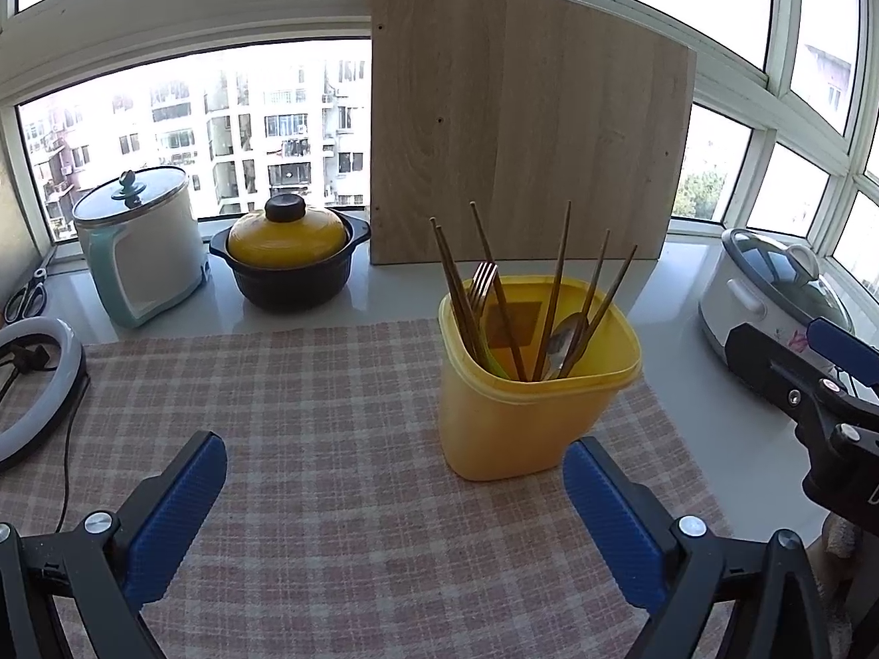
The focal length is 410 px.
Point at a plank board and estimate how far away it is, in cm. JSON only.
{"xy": [520, 101], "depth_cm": 48.0}
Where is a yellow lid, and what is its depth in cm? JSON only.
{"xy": [280, 236], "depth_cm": 45.0}
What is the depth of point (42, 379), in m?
0.372
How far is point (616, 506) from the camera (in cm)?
7.3
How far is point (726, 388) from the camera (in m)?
0.413
